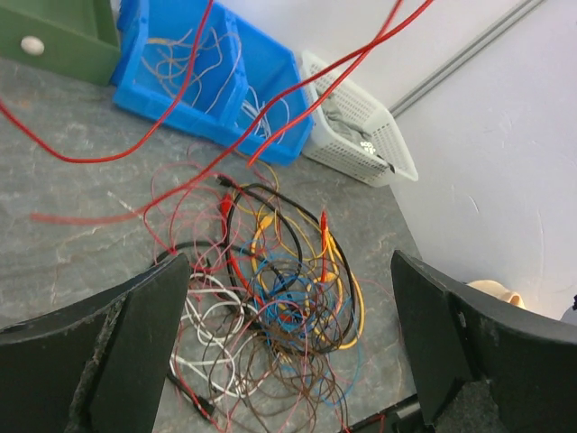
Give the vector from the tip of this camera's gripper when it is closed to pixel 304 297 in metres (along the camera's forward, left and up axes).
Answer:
(0.396, -0.018, -0.104)

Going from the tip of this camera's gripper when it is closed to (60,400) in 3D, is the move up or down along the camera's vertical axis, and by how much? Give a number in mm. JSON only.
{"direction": "down", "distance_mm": 17}

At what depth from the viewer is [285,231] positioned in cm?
59.9

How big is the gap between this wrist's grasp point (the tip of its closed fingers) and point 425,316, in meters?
0.06

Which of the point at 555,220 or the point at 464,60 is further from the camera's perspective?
the point at 464,60

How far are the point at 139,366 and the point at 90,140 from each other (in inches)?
16.63

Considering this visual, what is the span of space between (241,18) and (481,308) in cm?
67.8

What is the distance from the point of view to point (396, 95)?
1007 mm

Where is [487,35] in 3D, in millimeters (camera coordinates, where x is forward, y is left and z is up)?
(881, -490, 460)

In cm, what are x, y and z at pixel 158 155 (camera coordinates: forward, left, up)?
(49.8, 19.2, 8.8)

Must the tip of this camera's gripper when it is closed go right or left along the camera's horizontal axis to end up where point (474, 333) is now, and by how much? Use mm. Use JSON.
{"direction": "right", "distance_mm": 43}

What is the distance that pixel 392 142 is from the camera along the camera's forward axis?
94.6 cm

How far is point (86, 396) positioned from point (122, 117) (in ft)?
1.61

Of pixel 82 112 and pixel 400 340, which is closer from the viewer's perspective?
pixel 82 112

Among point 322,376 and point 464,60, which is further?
point 464,60

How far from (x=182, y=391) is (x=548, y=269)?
77.3 centimetres

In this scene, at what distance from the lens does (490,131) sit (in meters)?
0.87

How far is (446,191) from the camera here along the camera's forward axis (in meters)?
0.93

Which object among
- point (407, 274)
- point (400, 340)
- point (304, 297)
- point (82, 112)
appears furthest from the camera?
point (400, 340)

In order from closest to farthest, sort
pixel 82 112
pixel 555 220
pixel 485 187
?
1. pixel 82 112
2. pixel 555 220
3. pixel 485 187

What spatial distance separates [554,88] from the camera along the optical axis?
784 millimetres

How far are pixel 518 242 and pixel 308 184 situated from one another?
504 millimetres

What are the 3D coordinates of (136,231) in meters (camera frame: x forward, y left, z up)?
(0.420, 0.188, -0.016)

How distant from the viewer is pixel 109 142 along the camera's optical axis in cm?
45.6

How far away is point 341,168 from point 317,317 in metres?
0.40

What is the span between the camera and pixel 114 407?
0.09 meters

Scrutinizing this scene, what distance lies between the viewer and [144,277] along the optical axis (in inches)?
4.45
